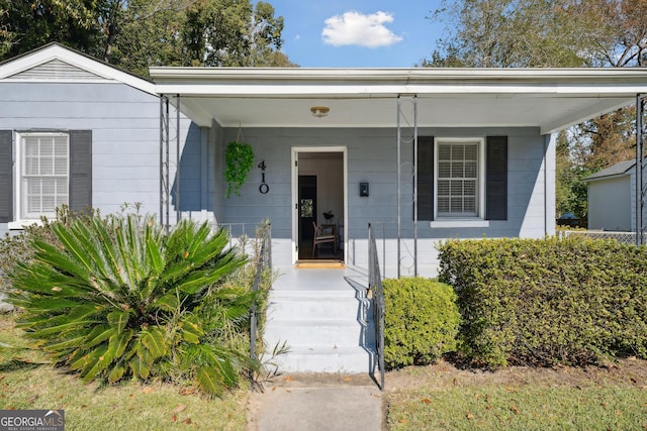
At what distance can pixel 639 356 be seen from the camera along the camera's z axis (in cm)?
412

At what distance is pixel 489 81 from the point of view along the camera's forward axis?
466 centimetres

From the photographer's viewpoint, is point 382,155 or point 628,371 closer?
point 628,371

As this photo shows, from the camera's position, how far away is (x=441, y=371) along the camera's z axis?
3.97 meters

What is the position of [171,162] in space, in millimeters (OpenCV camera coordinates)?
(-2472, -870, 6504)

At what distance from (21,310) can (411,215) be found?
19.4 feet

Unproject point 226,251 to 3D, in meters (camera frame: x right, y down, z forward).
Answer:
(-1.05, 0.40, 4.35)

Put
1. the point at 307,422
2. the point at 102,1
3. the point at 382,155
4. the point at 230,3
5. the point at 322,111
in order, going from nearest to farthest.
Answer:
the point at 307,422, the point at 322,111, the point at 382,155, the point at 102,1, the point at 230,3

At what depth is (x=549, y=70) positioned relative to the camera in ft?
14.9

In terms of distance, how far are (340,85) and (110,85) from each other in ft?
13.5

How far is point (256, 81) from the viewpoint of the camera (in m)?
4.65

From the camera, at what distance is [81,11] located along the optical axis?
39.8 feet

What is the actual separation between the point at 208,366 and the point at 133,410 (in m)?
0.62

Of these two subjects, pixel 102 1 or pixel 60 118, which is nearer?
pixel 60 118

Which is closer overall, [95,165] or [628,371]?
[628,371]

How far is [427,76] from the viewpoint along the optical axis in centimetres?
461

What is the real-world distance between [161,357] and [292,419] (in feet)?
4.36

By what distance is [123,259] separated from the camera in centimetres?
375

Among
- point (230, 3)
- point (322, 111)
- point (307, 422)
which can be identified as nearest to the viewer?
point (307, 422)

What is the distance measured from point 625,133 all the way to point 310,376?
25.2 meters

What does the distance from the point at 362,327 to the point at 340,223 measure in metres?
6.86

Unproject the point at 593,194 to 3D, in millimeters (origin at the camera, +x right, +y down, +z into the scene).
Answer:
(12707, -998, 18812)

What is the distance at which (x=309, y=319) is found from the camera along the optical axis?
458 cm
